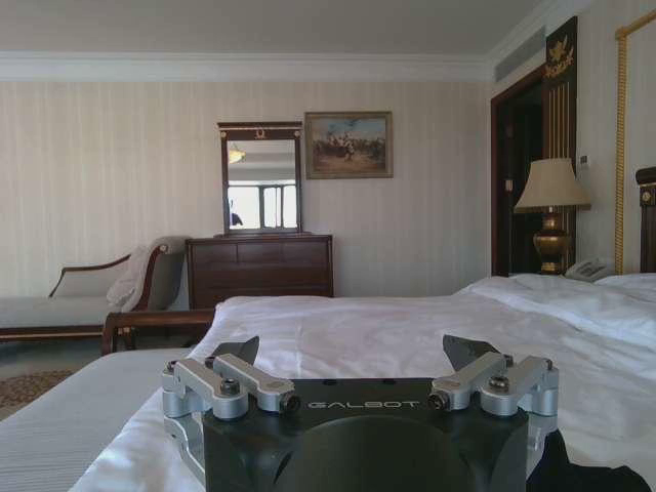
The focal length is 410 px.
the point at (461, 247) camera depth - 3.8 metres
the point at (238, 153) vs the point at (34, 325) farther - the point at (238, 153)
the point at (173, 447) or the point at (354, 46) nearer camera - the point at (173, 447)
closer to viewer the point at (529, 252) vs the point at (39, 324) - the point at (39, 324)
